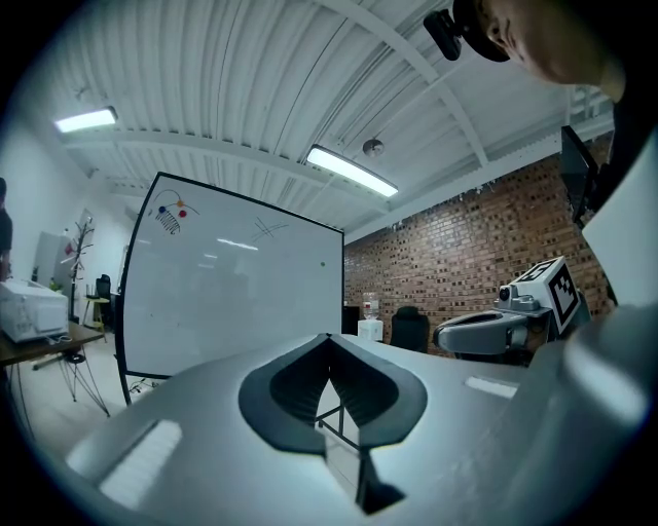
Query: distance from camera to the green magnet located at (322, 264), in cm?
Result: It's about 100.0 cm away.
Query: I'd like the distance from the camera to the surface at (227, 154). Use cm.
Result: Maybe 142.7 cm.
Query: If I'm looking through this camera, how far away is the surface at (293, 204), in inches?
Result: It's roughly 112.0 in from the lens.
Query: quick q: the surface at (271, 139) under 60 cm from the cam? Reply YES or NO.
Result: NO
